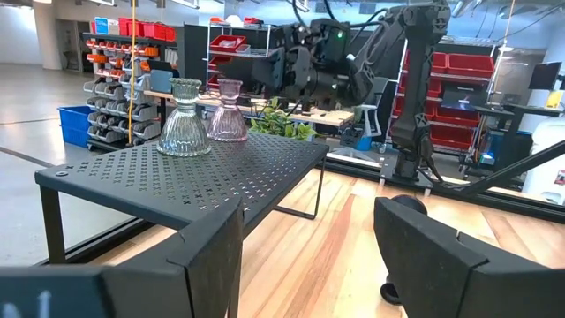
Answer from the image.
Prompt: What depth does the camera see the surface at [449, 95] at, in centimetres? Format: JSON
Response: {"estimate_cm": 388.2}

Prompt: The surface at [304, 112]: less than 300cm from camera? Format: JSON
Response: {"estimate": true}

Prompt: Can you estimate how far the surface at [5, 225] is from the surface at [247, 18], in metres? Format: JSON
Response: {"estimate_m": 4.338}

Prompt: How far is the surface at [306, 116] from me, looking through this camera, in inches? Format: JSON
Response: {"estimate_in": 85.8}

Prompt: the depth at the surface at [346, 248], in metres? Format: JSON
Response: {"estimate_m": 0.442}

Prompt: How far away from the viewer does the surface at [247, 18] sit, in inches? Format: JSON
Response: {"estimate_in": 191.1}

